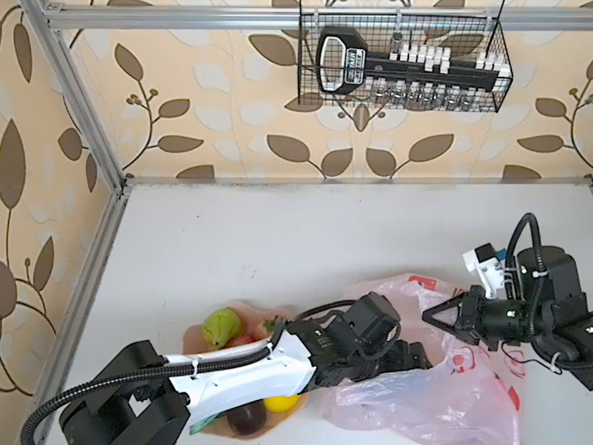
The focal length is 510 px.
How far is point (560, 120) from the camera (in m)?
1.12
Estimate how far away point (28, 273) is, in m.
0.93
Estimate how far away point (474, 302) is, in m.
0.68
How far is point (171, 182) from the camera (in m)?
1.24
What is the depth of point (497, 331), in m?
0.68
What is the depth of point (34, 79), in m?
0.94
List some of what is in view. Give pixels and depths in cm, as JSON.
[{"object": "black socket set holder", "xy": [345, 64], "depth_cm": 85.6}]
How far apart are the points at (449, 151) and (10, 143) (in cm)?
88.9
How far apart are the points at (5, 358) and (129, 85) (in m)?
0.57
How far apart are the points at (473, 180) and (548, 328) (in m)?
0.69
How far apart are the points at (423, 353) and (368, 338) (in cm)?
13.5
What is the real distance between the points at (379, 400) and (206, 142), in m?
0.75
